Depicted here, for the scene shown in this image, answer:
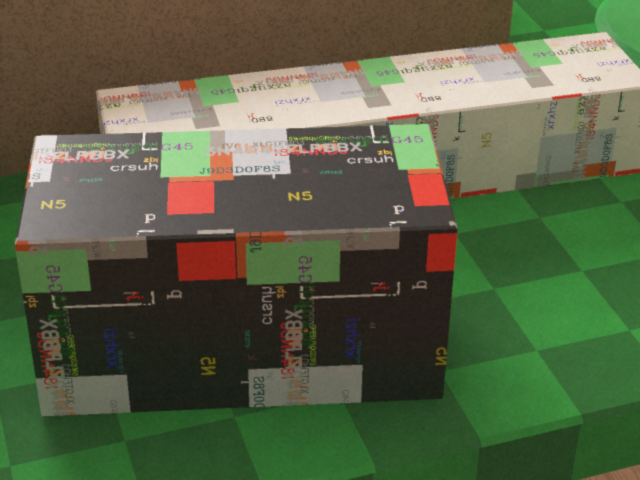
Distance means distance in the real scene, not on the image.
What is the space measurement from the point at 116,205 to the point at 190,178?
2.5 cm

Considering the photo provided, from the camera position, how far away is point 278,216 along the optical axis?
1.278ft

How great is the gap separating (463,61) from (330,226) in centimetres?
16.2

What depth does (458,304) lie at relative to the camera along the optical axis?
18.35 inches

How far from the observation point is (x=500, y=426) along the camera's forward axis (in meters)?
0.42

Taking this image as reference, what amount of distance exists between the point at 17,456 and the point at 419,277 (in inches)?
5.25

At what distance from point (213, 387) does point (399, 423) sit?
0.194 ft

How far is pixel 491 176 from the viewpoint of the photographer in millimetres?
516

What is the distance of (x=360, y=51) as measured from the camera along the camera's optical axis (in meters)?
0.57

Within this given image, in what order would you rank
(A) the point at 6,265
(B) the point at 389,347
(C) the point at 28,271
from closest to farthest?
(C) the point at 28,271 < (B) the point at 389,347 < (A) the point at 6,265

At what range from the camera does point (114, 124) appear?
0.48 metres

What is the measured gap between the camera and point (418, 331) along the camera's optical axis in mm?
409

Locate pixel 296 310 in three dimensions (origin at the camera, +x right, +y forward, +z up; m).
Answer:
(-0.007, 0.400, -0.021)

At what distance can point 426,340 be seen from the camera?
1.348 feet

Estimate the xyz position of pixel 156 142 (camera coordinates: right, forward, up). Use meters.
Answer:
(-0.052, 0.422, 0.031)

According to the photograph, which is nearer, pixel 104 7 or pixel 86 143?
pixel 86 143

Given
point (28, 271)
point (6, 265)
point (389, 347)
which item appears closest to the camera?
point (28, 271)

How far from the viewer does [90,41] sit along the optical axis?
0.51 metres

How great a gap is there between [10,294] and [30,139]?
8.1 centimetres

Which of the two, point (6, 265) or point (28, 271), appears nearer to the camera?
point (28, 271)

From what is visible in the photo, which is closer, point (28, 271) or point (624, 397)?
point (28, 271)

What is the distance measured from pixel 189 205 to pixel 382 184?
59mm

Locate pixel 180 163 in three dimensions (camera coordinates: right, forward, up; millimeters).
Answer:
(-43, 412, 24)
